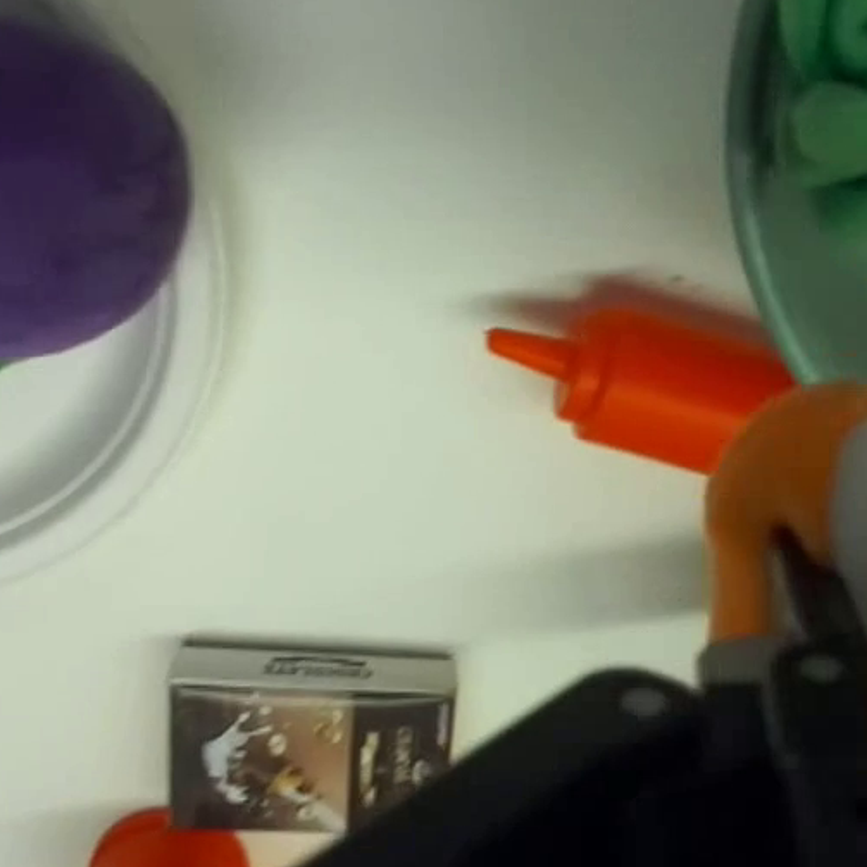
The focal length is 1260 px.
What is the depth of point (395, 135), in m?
0.300
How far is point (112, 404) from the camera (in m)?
0.311
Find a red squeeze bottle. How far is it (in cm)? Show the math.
Position in the image: (666, 386)
Endpoints: (615, 447), (652, 316)
Size in the image = sqrt((652 - 615)^2 + (447 - 316)^2) = 136 px
Physical size: about 3.3 cm
Distance = focal length * physical size / size in the image = 1260 * 3.3 / 136 = 30.6 cm
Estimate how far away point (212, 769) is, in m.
0.341
